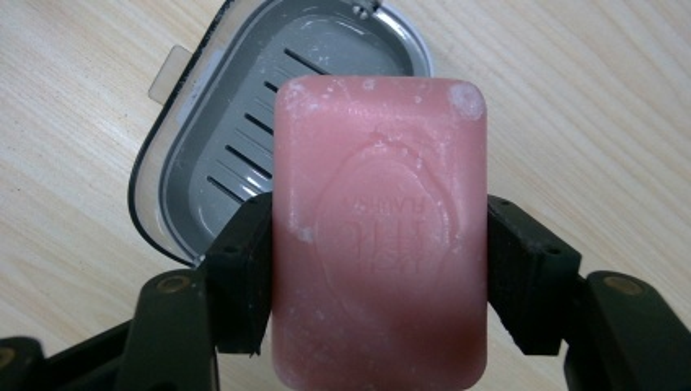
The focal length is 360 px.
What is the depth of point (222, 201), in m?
0.157
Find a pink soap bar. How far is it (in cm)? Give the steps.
Pixel: (380, 323)
Endpoints: (275, 232), (485, 234)
Size in pixels = √((485 - 275)² + (234 - 232)²) = 210 px
Actual size ≈ 4.8 cm
Distance from the camera = focal length × actual size / size in pixels = 360 × 4.8 / 210 = 8.2 cm
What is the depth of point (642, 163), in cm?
19.7
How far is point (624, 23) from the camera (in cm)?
18.4
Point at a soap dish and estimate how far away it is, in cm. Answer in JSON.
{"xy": [274, 41], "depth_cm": 15.2}
